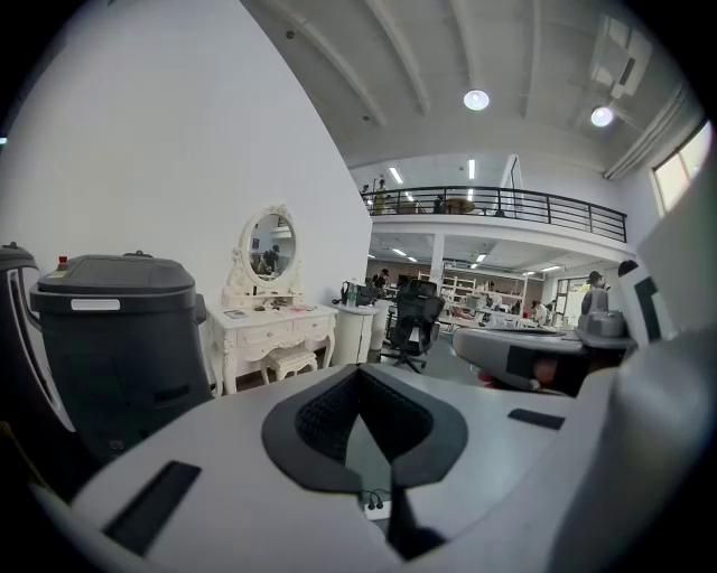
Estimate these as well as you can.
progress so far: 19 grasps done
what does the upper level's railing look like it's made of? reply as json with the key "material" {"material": "metal"}
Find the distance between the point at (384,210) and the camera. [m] 4.76
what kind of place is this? a busy indoor workshop or studio
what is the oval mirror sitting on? the oval mirror is on top of the ornate white vanity.
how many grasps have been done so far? 19 grasps have been done so far.
